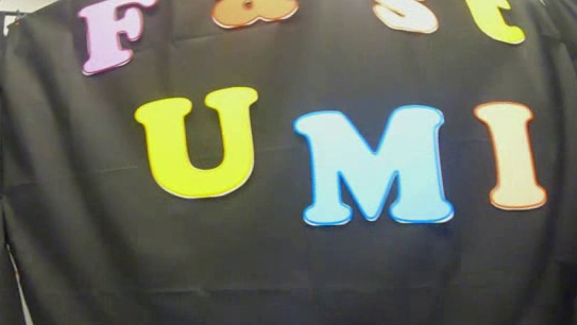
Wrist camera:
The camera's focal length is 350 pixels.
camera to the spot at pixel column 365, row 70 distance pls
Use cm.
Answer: 80.1 cm
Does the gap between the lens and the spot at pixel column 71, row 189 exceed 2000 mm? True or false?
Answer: false
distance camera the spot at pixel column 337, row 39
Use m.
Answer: 0.816 m
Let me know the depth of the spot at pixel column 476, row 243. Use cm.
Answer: 73.9 cm
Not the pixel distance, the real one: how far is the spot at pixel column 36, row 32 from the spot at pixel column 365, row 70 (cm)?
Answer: 104.2 cm
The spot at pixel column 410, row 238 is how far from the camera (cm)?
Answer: 76.3 cm
